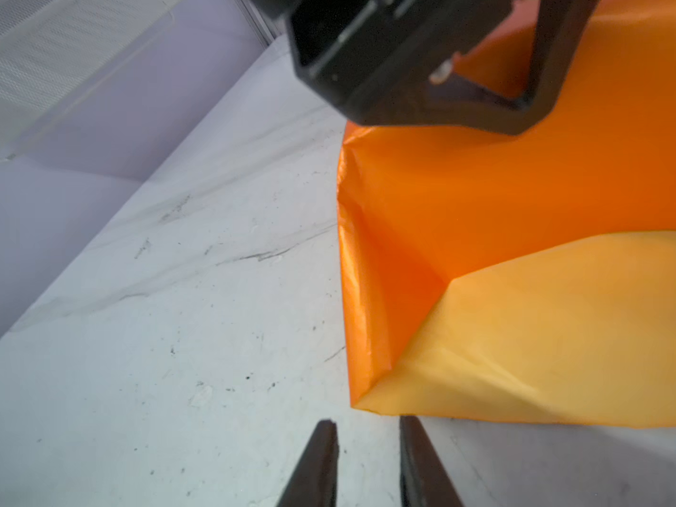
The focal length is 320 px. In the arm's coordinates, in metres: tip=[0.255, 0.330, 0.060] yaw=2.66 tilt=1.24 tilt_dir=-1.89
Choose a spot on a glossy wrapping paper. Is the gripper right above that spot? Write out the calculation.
Glossy wrapping paper: pixel (584, 270)
Going straight down, the gripper lands at: (416, 466)
Error right in the image ≈ 0.083 m
Error up in the image ≈ 0.061 m
Image right, in the arm's axes = (cos(yaw), sin(yaw)) = (cos(2.66), sin(2.66)) = (-0.886, 0.463)
Image up, in the arm's axes = (-sin(yaw), cos(yaw)) = (-0.463, -0.886)
Move = error right × image right + error up × image up = 0.083 × (-0.886, 0.463) + 0.061 × (-0.463, -0.886) = (-0.102, -0.016) m
New position = tip + move = (0.255, 0.330) + (-0.102, -0.016) = (0.153, 0.314) m
Length of the move = √((-0.102)² + (-0.016)²) = 0.103 m
Lined up (within 0.02 m)? 0.103 ≥ 0.02, so no
